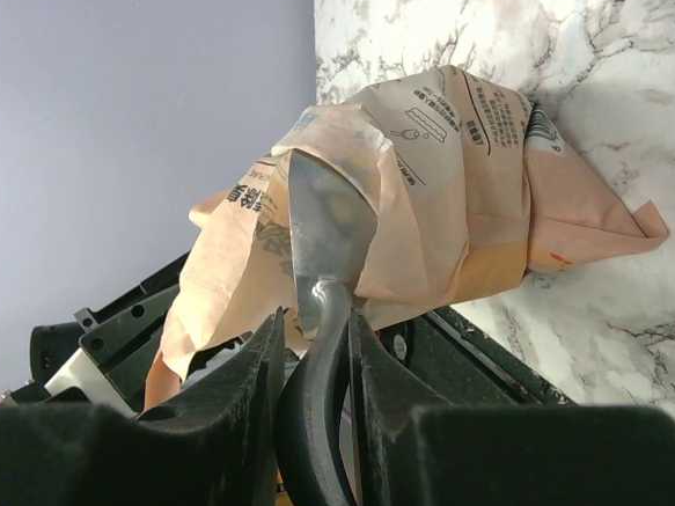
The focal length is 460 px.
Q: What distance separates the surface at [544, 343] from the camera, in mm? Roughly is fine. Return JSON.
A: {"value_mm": 305}
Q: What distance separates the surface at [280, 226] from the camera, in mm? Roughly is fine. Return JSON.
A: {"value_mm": 223}
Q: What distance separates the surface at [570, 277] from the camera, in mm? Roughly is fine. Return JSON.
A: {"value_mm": 278}
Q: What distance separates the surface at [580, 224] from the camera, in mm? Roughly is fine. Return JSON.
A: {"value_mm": 236}
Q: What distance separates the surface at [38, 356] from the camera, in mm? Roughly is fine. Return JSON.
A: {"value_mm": 339}
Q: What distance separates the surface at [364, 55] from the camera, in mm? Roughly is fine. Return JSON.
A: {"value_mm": 534}
